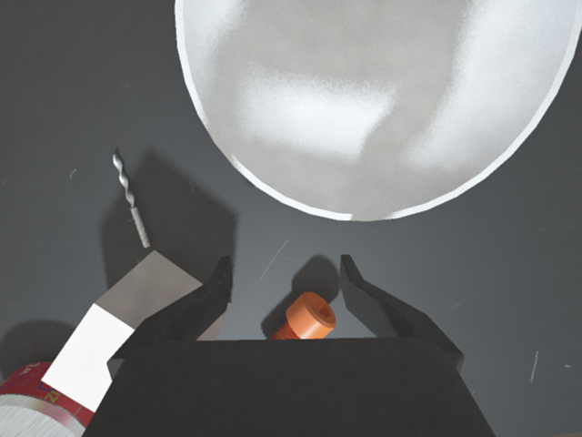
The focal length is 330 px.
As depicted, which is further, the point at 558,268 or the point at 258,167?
the point at 558,268

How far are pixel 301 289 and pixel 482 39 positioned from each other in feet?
0.490

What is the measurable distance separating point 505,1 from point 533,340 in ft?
0.589

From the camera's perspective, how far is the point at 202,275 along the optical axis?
195 millimetres

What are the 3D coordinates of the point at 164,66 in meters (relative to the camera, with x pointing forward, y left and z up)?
(0.160, 0.062, 0.074)

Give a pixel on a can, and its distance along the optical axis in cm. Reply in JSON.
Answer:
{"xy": [38, 406], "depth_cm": 19.3}

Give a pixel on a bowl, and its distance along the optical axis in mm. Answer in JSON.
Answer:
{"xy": [372, 93], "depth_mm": 154}

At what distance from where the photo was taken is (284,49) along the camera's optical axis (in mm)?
150

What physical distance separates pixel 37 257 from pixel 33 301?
0.033m

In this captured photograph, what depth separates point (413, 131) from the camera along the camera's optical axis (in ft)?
0.512

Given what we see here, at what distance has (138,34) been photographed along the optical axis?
15.6cm

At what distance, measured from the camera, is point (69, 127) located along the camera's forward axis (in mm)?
173

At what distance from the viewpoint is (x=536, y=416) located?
0.692 ft

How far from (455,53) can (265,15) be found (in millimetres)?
85

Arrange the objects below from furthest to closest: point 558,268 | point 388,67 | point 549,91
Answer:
point 558,268, point 388,67, point 549,91

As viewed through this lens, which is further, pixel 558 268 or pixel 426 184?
pixel 558 268

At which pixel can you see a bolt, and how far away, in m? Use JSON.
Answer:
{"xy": [307, 319], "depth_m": 0.172}

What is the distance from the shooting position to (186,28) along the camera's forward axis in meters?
0.130

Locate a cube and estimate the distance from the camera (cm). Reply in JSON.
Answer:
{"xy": [116, 324], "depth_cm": 14.2}

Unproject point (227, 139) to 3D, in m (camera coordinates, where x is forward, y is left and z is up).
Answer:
(0.144, 0.028, 0.034)

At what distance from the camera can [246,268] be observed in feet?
0.629
